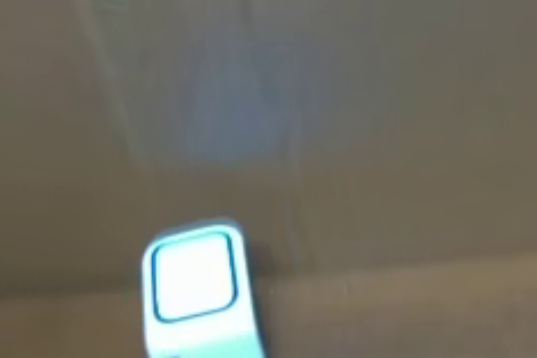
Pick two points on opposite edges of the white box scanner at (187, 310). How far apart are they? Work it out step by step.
Real size ~ 9.0 cm
Endpoints: (146, 318), (252, 299)
Size in pixels = sqrt((252 - 146)**2 + (318 - 299)**2) = 108 px
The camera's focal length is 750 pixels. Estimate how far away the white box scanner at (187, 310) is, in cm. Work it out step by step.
Depth = focal length * real size / size in pixels = 750 * 9.0 / 108 = 62.5 cm
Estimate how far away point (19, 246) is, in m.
0.799
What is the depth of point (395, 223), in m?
0.688
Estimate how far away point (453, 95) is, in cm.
60.4
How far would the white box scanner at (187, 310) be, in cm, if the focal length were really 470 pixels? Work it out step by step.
Depth = focal length * real size / size in pixels = 470 * 9.0 / 108 = 39.2 cm
